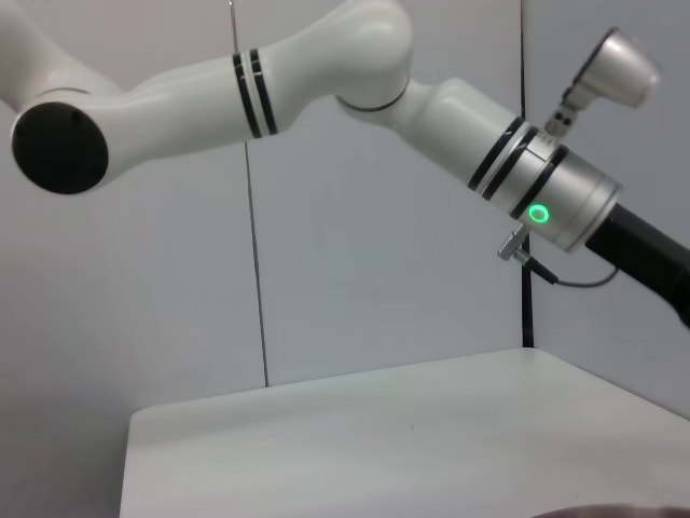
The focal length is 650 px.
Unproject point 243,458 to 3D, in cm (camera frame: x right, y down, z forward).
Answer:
(-11.5, 20.9, 69.4)

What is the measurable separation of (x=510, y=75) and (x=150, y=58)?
0.485 meters

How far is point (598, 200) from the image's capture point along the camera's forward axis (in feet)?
1.424

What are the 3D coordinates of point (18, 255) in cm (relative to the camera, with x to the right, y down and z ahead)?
(-39.5, -0.6, 78.1)

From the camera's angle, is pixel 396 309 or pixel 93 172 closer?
pixel 93 172

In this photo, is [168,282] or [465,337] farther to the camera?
[465,337]

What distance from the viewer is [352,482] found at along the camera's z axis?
2.070 feet

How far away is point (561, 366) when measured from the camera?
0.923 m

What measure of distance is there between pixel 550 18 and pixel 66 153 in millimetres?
679

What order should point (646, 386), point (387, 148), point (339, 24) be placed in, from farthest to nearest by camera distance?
point (387, 148)
point (646, 386)
point (339, 24)

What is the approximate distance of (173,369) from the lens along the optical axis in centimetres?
85.9

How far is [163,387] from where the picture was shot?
0.859 m

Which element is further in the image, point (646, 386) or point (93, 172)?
point (646, 386)

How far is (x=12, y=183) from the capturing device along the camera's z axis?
0.767m

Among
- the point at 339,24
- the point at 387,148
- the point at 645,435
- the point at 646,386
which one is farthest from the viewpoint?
the point at 387,148

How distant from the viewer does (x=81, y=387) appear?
0.828 metres

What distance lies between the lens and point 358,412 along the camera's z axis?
796 millimetres

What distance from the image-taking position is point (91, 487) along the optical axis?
85.1 cm

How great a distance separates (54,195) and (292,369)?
1.237 feet

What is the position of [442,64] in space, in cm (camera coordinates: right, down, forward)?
(12.3, -26.7, 89.3)

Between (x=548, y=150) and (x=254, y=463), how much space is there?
1.443 feet

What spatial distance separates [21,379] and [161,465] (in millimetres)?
244

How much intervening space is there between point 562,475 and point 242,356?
1.449 ft
